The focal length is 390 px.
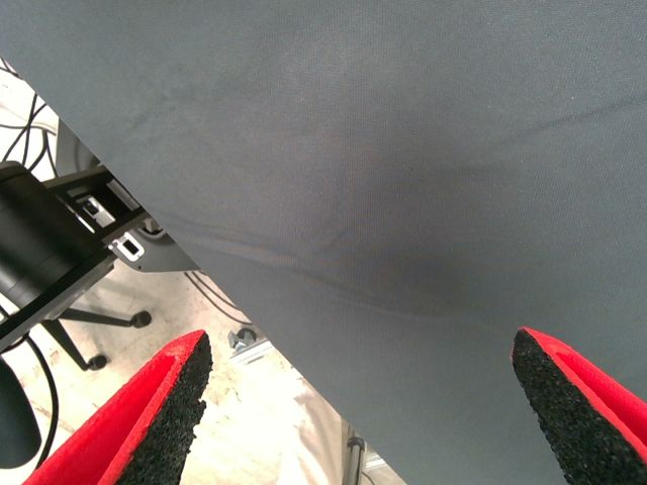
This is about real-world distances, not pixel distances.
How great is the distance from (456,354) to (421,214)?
0.100 meters

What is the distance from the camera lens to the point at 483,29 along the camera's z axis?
0.547 ft

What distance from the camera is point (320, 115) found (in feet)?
0.638

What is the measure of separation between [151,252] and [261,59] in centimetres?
86.9

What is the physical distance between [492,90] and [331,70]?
0.247 ft

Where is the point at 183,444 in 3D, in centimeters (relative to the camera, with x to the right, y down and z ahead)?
(-2.9, 4.0, 7.9)

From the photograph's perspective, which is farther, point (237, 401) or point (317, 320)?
point (237, 401)

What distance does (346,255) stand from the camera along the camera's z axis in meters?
0.229

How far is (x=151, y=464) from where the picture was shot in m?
0.064

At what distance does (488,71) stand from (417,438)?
0.250m

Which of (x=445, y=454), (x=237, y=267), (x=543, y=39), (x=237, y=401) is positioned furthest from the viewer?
(x=237, y=401)

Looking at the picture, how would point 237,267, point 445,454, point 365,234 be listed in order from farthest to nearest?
point 445,454
point 237,267
point 365,234

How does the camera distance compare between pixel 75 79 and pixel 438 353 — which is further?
pixel 438 353

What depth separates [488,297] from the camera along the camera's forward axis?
228 millimetres

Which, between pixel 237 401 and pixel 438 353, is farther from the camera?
pixel 237 401

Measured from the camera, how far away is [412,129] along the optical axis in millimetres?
191

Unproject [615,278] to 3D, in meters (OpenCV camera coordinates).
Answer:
(0.158, 0.016, 0.210)

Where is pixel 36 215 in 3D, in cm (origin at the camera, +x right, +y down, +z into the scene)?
(-33.8, -3.9, 44.9)

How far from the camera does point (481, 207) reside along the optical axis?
0.204 meters

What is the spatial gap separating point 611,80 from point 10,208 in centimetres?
54.8

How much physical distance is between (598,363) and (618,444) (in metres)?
0.213

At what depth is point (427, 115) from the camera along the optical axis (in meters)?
0.187

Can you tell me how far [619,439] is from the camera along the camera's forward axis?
64 millimetres
